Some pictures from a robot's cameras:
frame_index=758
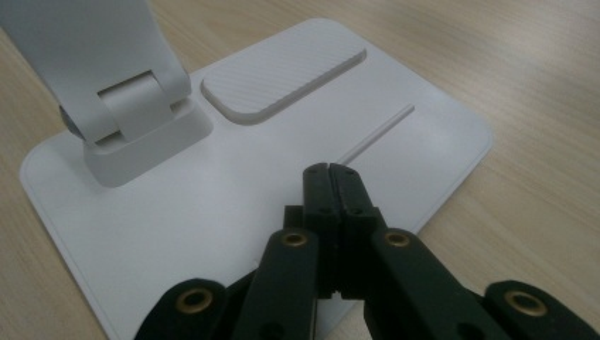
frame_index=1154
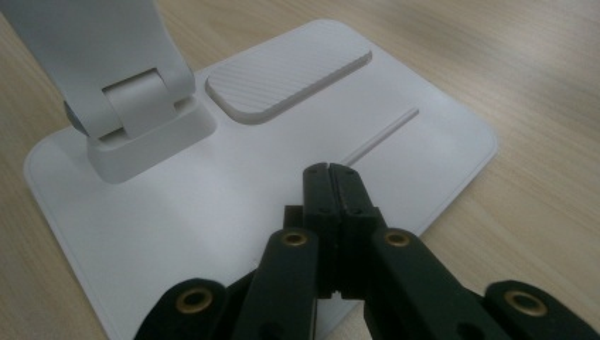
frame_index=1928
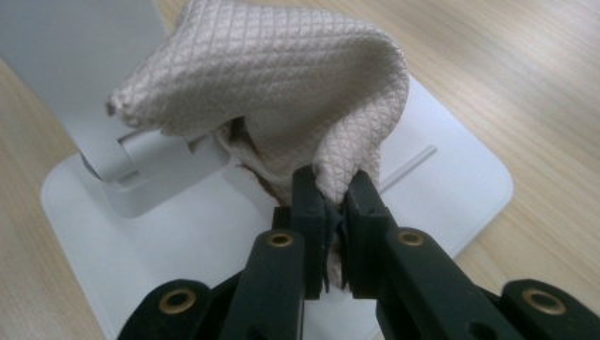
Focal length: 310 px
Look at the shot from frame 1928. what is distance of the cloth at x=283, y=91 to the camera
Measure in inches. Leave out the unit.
2.7
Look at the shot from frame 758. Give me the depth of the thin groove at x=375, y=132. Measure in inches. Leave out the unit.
5.4
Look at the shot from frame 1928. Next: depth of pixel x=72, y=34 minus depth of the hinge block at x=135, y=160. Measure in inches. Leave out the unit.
-0.9
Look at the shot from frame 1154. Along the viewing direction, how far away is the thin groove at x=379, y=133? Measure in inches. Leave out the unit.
5.4
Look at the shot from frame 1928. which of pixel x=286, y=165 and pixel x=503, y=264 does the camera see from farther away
pixel x=503, y=264
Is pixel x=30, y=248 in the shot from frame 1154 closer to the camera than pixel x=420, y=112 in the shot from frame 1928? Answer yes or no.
yes
